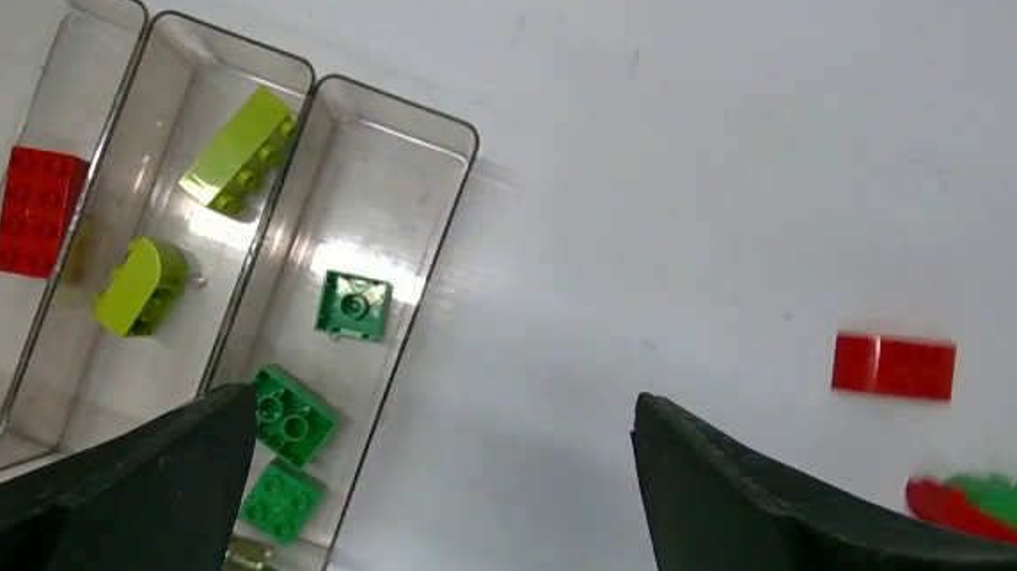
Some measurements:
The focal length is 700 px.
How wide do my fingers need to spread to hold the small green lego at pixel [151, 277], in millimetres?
34 millimetres
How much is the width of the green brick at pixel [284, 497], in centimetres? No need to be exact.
3 centimetres
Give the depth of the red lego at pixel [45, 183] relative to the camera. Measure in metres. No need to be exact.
0.34 metres
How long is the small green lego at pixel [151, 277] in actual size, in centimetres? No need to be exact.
5 centimetres
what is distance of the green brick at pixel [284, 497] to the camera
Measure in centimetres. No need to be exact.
35 centimetres
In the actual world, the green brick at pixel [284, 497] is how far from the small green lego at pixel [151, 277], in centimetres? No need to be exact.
13 centimetres
